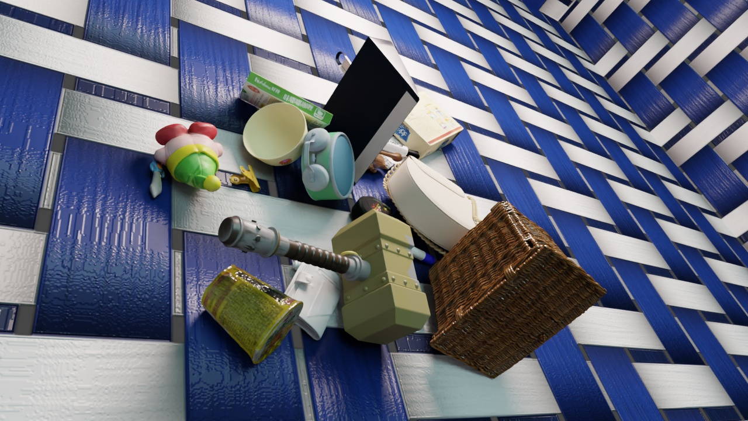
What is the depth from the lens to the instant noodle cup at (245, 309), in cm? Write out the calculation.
Opposite edges: (209, 284), (285, 337)
Real size across the view ≈ 12.2 cm
Apparent size = √((285 - 209)² + (337 - 284)²) = 93 px
Focal length ≈ 540 px
Depth = focal length · real size / apparent size = 540 · 12.2 / 93 = 70.8 cm
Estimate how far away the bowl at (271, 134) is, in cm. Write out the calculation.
Opposite edges: (242, 133), (307, 133)
Real size across the view ≈ 11.8 cm
Apparent size = 307 - 242 = 65 px
Depth = focal length · real size / apparent size = 540 · 11.8 / 65 = 98.0 cm
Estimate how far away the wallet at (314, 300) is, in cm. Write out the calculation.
Opposite edges: (334, 272), (311, 338)
Real size across the view ≈ 10.5 cm
Apparent size = √((334 - 311)² + (338 - 272)²) = 70 px
Depth = focal length · real size / apparent size = 540 · 10.5 / 70 = 81.0 cm
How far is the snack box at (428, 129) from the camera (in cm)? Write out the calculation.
Opposite edges: (419, 94), (461, 131)
Real size across the view ≈ 14.3 cm
Apparent size = √((461 - 419)² + (131 - 94)²) = 56 px
Depth = focal length · real size / apparent size = 540 · 14.3 / 56 = 137.9 cm
